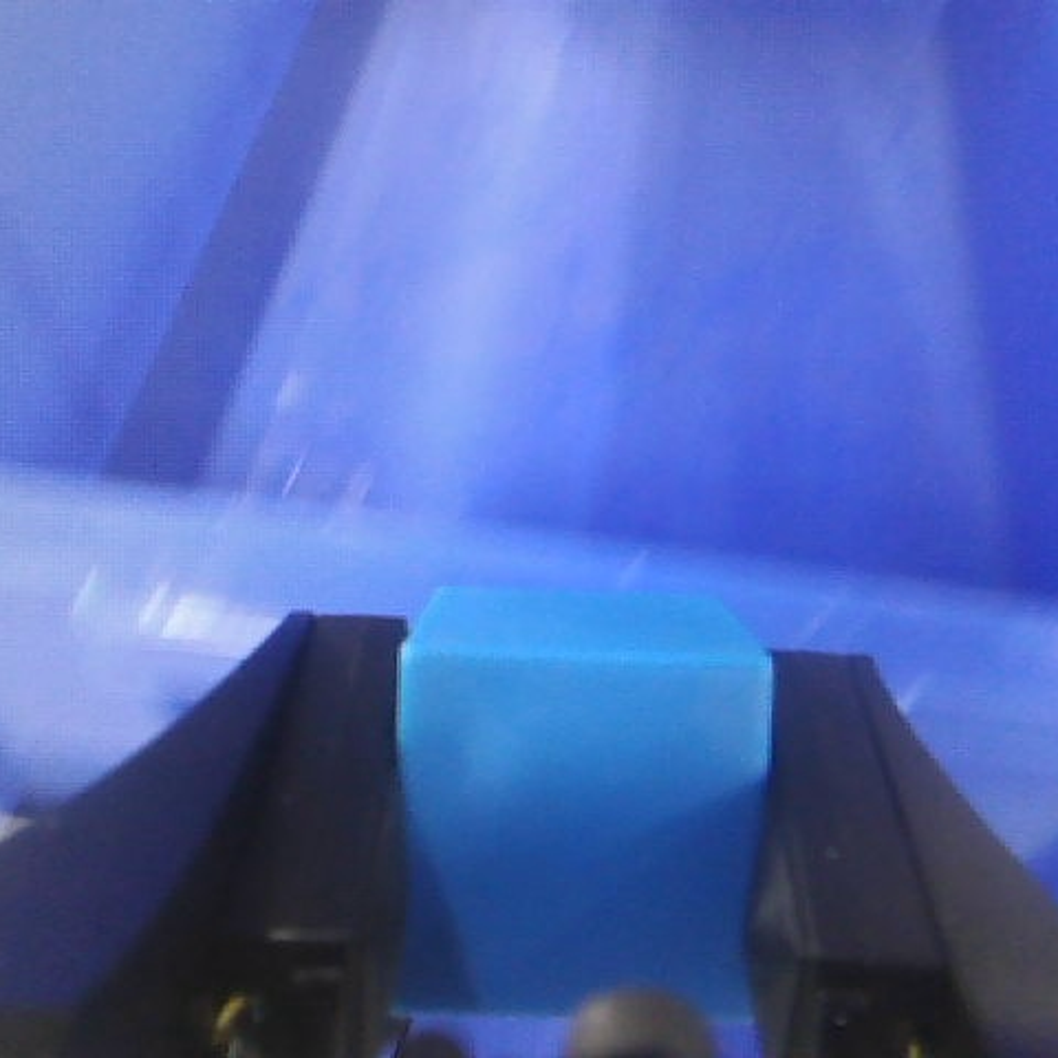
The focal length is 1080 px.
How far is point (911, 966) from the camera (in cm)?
7.0
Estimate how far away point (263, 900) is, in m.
0.076
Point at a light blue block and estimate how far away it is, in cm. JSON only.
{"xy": [585, 732], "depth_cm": 9.3}
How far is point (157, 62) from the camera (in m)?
0.379
